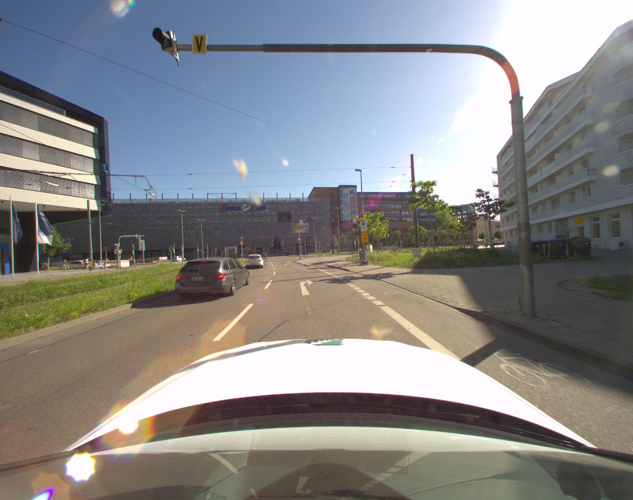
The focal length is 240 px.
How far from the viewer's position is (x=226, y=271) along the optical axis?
8.05 m

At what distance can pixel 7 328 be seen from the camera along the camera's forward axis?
4579mm

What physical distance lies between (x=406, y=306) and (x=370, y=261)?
53.8ft

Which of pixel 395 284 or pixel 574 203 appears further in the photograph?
pixel 574 203

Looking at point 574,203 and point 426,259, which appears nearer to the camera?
point 426,259

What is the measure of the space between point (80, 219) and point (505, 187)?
7537 centimetres

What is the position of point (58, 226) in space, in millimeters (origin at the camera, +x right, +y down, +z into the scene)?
(-28870, -2338, 25995)

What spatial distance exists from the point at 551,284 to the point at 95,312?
12.8 m

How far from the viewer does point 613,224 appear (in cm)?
2275

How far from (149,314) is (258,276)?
29.2 feet

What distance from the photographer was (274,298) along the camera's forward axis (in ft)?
25.4

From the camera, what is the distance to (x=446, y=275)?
36.1 feet

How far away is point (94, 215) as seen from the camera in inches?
1338

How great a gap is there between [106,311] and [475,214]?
113 ft

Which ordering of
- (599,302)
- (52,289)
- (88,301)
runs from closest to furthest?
(599,302), (88,301), (52,289)

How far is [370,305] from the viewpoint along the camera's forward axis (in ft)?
20.6

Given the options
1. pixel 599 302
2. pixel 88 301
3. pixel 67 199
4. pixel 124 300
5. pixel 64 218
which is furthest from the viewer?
pixel 64 218

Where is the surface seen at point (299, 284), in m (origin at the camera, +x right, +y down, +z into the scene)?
(-1.00, 1.63, 10.79)

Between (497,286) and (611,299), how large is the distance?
251 centimetres

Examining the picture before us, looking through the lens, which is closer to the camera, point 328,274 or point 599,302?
point 599,302

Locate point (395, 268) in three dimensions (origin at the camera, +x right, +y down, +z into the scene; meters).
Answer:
(4.92, 1.33, 15.68)

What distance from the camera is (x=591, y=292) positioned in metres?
5.90

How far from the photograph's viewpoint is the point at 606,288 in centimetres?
626
